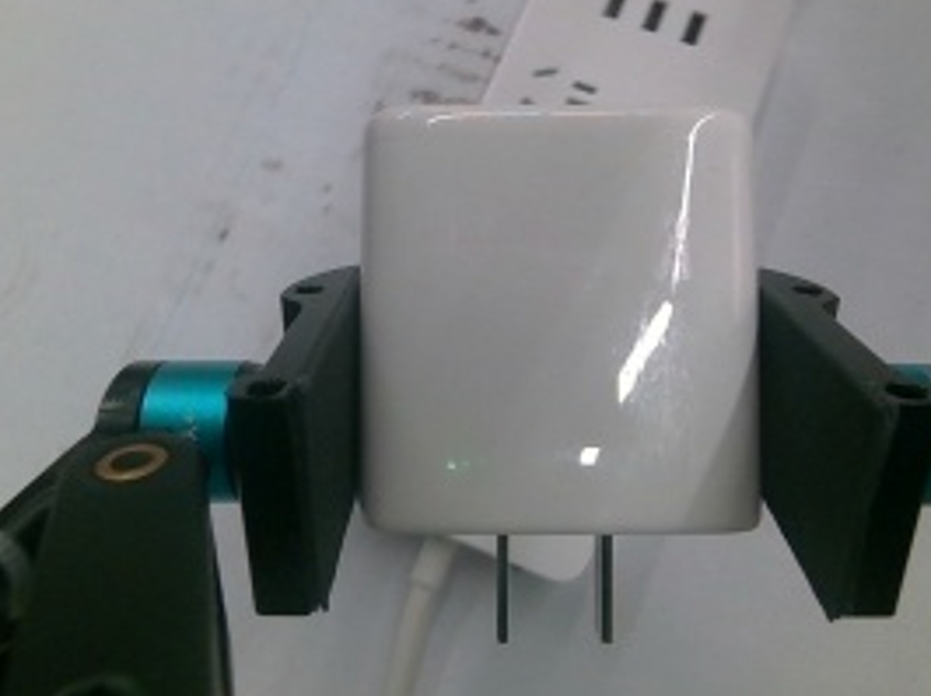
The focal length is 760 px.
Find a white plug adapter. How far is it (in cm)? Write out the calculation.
Pixel: (558, 295)
Endpoints: (560, 113), (560, 533)
Apparent span = 533 - 113 = 420 px
Real span: about 5.3 cm
Depth = focal length * real span / apparent span = 760 * 5.3 / 420 = 9.6 cm
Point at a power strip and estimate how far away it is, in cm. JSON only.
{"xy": [649, 29], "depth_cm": 25.7}
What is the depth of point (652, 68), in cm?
25.4
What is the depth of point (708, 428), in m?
0.09
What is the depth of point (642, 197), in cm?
9.6
